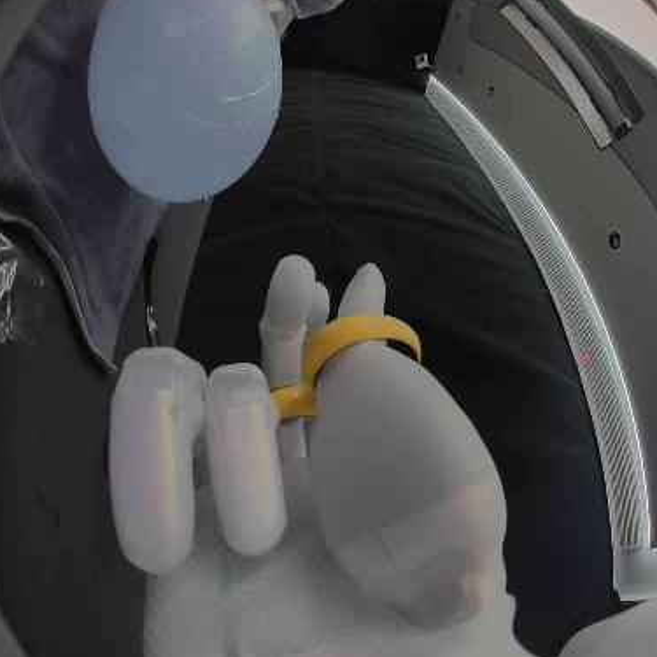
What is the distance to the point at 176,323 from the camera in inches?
13.46

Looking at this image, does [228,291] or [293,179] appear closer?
[228,291]

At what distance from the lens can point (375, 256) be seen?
2.997 ft

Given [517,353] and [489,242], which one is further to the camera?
[489,242]

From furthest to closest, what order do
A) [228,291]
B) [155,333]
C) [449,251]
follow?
[449,251], [228,291], [155,333]

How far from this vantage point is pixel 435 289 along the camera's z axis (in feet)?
2.954

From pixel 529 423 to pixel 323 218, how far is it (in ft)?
3.645

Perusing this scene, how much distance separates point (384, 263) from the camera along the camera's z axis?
0.908 m

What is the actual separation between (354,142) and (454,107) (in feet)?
4.672

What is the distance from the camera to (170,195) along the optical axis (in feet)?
0.516

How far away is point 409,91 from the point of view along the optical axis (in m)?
2.161

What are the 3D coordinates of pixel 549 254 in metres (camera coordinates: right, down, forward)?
(1.346, -0.391, 1.027)

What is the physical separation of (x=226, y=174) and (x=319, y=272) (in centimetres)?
67.5

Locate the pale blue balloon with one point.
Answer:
[186, 72]

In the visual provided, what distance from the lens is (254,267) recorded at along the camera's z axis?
0.814 meters

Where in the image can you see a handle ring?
(356, 328)

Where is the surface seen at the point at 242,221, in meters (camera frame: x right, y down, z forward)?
(-0.354, -0.352, 0.902)

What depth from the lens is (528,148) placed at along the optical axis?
1.070 m

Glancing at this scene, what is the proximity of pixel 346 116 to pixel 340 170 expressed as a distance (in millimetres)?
668
